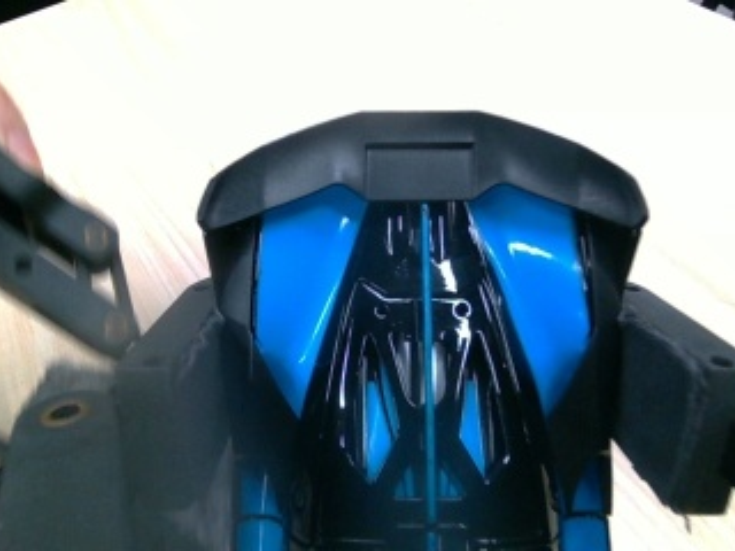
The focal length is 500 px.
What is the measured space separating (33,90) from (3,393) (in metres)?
0.232

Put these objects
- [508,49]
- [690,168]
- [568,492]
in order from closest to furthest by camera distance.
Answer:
1. [568,492]
2. [690,168]
3. [508,49]

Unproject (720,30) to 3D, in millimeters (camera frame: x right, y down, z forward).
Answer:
(229, -159, 322)

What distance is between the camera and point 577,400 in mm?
71

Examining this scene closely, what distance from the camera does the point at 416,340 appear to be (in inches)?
2.91

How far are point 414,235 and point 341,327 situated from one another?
1.8cm

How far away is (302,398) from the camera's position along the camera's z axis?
0.072 m

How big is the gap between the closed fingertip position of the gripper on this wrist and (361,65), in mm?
260

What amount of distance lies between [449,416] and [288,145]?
0.048m

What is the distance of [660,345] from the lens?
0.068 m

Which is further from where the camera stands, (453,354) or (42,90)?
(42,90)

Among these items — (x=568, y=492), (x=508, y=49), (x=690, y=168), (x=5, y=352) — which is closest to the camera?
(x=568, y=492)

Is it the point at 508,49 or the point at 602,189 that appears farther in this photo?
the point at 508,49

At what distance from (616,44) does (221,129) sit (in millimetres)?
258

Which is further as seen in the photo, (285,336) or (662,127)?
(662,127)

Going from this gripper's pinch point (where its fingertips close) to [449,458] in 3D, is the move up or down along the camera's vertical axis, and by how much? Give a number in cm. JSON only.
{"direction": "down", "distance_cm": 2.0}

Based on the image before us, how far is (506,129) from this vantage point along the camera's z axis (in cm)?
7.5

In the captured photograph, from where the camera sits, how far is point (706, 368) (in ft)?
0.201

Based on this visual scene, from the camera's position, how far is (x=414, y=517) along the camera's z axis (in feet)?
0.237

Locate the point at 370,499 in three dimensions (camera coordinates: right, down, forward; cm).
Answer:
(0.1, 3.3, 7.3)

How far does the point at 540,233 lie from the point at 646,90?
28.0cm

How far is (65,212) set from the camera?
11.2 cm

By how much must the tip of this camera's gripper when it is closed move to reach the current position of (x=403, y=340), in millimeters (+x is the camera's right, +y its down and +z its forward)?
(-3, 3, -38)

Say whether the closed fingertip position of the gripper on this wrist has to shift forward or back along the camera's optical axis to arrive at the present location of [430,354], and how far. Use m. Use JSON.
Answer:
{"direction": "back", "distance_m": 0.039}

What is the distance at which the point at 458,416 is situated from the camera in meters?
0.073

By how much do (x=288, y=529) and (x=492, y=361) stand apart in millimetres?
38

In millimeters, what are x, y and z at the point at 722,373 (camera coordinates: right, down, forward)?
(43, 12, 61)
